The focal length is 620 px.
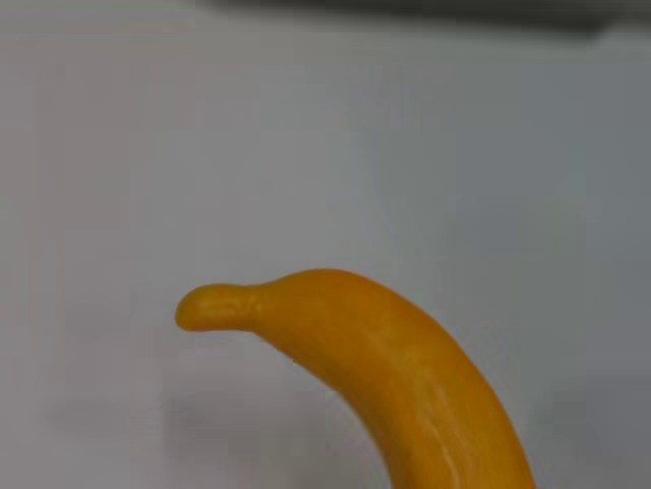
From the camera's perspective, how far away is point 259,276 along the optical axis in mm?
314

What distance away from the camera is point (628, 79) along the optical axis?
1.645 ft

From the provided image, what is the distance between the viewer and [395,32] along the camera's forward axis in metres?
0.496

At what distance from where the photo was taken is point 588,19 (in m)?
0.570

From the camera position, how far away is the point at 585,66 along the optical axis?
508mm
